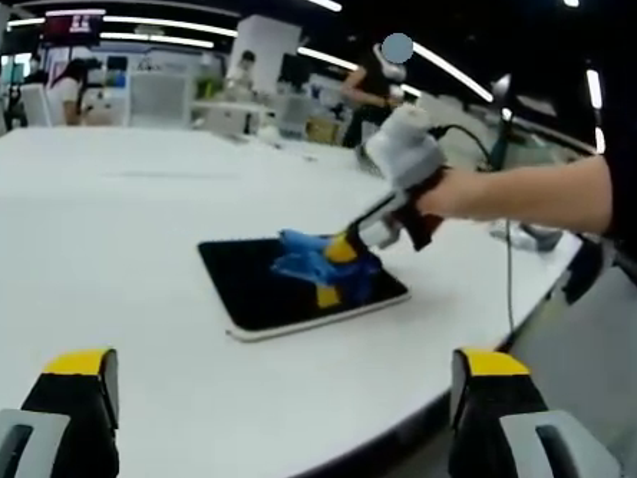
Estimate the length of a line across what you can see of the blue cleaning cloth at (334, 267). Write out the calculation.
True size ~ 12.2 cm
Edges: (282, 246), (372, 283)
Apparent size = sqrt((372 - 282)**2 + (283 - 246)**2) = 97 px
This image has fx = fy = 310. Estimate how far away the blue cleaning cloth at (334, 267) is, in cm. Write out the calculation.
Depth = focal length * true size / apparent size = 310 * 12.2 / 97 = 39.0 cm
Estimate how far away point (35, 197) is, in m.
0.391
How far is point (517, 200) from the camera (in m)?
0.228
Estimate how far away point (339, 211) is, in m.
0.597
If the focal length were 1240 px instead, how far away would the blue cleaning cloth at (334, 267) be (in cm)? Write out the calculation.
Depth = focal length * true size / apparent size = 1240 * 12.2 / 97 = 156.0 cm
